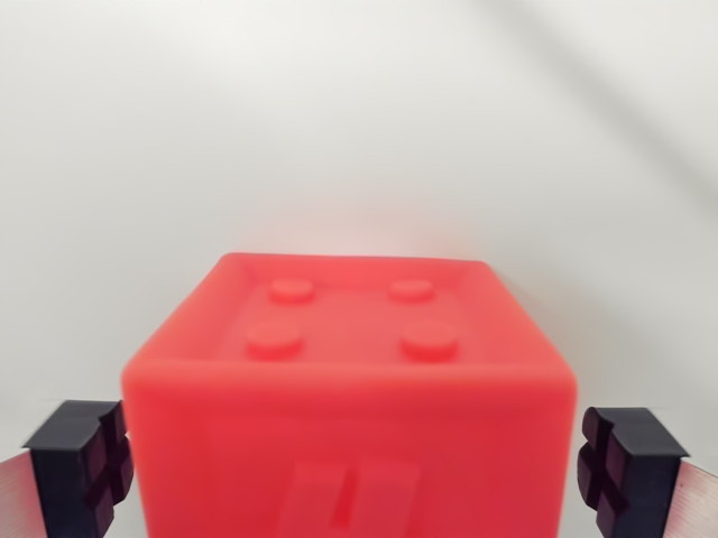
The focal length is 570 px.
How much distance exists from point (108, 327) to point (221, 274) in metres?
0.03

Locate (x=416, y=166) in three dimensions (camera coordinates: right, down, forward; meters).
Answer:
(0.009, -0.020, 0.106)

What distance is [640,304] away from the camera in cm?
11.4

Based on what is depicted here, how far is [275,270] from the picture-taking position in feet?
0.35

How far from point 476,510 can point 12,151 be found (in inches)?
3.93

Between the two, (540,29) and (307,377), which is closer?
(307,377)

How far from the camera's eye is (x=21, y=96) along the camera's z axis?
10.2 centimetres

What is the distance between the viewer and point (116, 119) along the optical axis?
0.10 metres

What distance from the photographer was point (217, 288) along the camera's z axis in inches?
3.61

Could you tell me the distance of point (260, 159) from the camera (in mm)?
105

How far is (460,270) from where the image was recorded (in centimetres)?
11.0

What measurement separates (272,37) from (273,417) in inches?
2.60

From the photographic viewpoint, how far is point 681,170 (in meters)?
0.11

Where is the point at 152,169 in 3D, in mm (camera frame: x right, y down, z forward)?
(-40, -19, 106)

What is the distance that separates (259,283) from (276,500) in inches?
1.61

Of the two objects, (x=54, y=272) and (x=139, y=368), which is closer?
(x=139, y=368)

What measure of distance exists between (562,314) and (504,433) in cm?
5.1

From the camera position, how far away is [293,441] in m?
0.07

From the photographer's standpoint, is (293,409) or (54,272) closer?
(293,409)

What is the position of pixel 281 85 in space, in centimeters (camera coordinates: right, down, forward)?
(-1.6, -3.3, 10.2)

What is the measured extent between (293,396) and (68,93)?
0.237 feet
